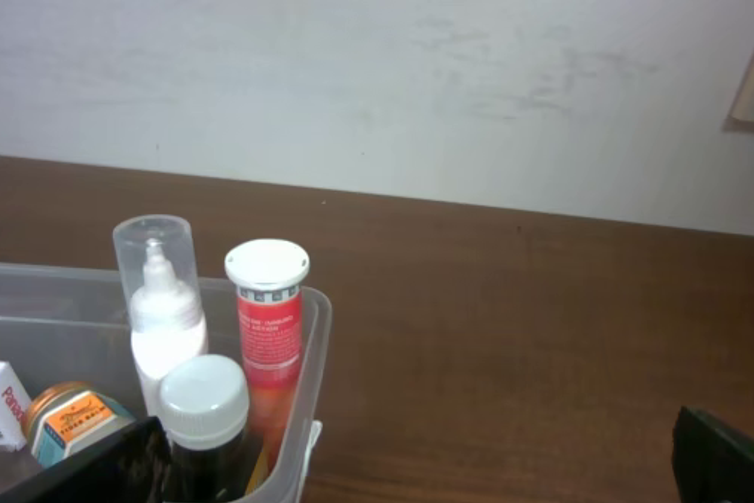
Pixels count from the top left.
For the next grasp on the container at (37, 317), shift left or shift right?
Pretty sure it's left.
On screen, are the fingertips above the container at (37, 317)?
No.
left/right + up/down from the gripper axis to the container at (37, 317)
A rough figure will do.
Move 20 cm left and 6 cm down.
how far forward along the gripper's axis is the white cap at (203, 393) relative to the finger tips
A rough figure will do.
Approximately 6 cm.
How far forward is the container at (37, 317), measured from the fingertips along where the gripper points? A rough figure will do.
15 cm forward.
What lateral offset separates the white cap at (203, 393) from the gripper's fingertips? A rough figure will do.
For the white cap at (203, 393): 7 cm left.
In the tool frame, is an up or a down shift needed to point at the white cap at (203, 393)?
Shift down.
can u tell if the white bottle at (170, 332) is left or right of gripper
Left, that's it.
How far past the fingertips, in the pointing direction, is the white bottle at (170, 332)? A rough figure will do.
Still 10 cm.
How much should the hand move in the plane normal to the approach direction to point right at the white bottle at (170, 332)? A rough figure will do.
It's 10 cm left and 4 cm down.
